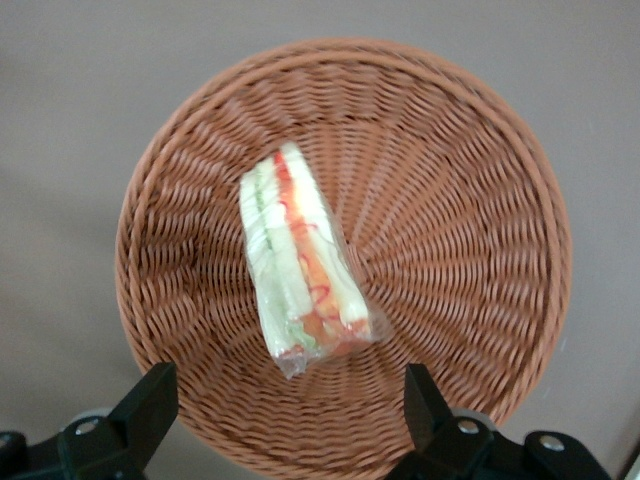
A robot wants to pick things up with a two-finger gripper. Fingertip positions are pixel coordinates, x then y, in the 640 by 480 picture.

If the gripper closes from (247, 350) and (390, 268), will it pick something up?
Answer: Yes

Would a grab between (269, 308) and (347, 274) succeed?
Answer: No

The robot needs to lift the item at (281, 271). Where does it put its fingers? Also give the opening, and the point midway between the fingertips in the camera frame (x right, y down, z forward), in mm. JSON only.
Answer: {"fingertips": [[232, 324], [386, 257]], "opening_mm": 87, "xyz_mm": [-7, 24, 199]}

